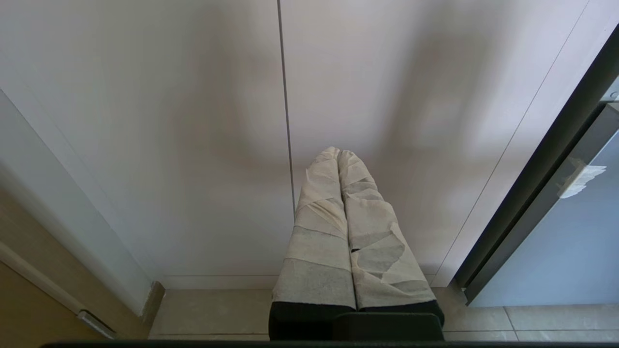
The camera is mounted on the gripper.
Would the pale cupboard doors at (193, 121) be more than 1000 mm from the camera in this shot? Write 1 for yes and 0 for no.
0

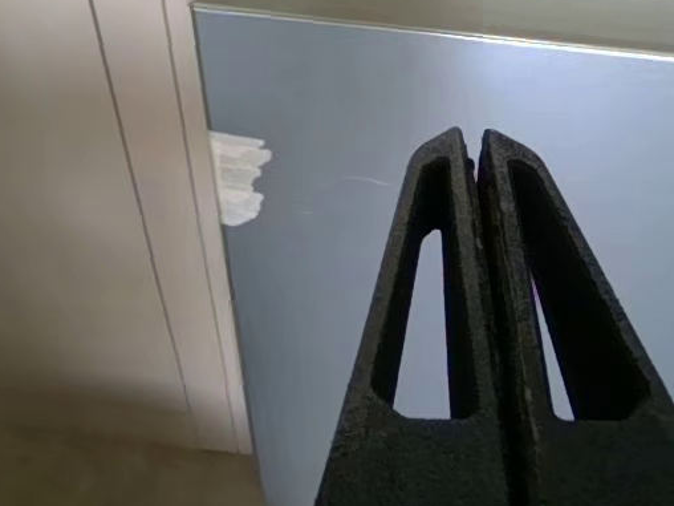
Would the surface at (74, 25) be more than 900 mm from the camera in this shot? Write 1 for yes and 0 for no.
0

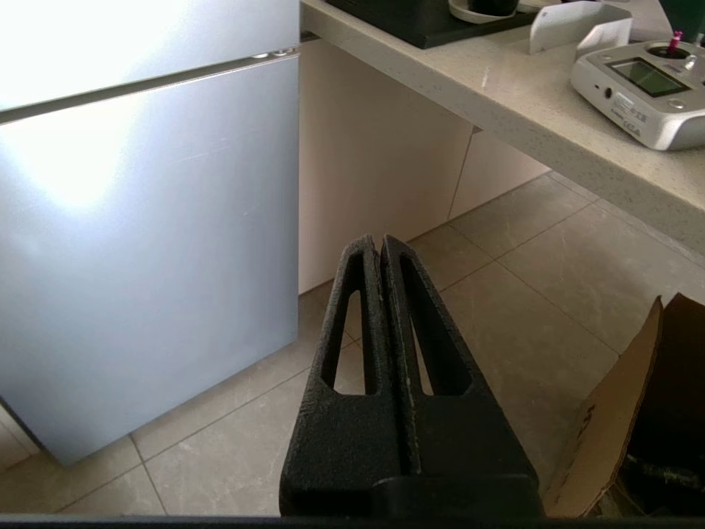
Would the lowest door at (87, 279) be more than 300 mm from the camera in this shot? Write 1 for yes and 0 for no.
1

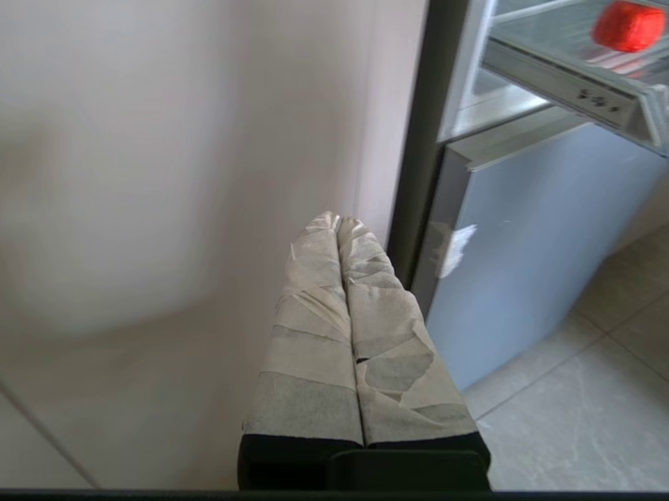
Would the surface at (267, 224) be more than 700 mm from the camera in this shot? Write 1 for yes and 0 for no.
0

